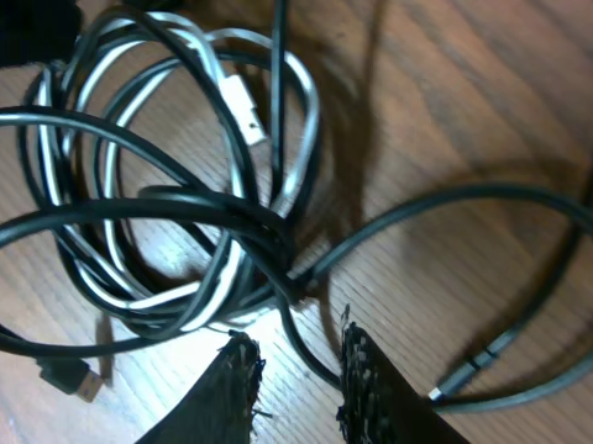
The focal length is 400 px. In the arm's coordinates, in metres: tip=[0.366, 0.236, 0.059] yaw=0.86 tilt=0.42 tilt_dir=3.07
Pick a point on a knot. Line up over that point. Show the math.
Knot: at (274, 252)
Spot straight below the gripper: (334, 292)
Gap right in the picture ≈ -0.013 m
Gap up in the picture ≈ 0.022 m
Picture right, in the arm's axes = (cos(yaw), sin(yaw)) = (cos(0.86), sin(0.86)) = (0.652, 0.758)
Picture up, in the arm's axes = (-sin(yaw), cos(yaw)) = (-0.758, 0.652)
Move = gap right × picture right + gap up × picture up = -0.013 × (0.652, 0.758) + 0.022 × (-0.758, 0.652) = (-0.025, 0.004) m
Goal = tip + move = (0.366, 0.236) + (-0.025, 0.004) = (0.341, 0.240) m
Length of the move = √((-0.025)² + 0.004²) = 0.025 m
Lined up already (within 0.02 m)? 0.025 ≥ 0.02, so no
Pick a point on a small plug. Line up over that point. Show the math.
Small plug: at (479, 363)
Spot straight below the gripper: (334, 292)
Gap right in the picture ≈ 0.054 m
Gap up in the picture ≈ -0.022 m
Picture right, in the arm's axes = (cos(yaw), sin(yaw)) = (cos(0.86), sin(0.86)) = (0.652, 0.758)
Picture up, in the arm's axes = (-sin(yaw), cos(yaw)) = (-0.758, 0.652)
Move = gap right × picture right + gap up × picture up = 0.054 × (0.652, 0.758) + (-0.022) × (-0.758, 0.652) = (0.052, 0.027) m
Goal = tip + move = (0.366, 0.236) + (0.052, 0.027) = (0.418, 0.263) m
Length of the move = √(0.052² + 0.027²) = 0.059 m
Lined up already (within 0.02 m)? 0.059 ≥ 0.02, so no
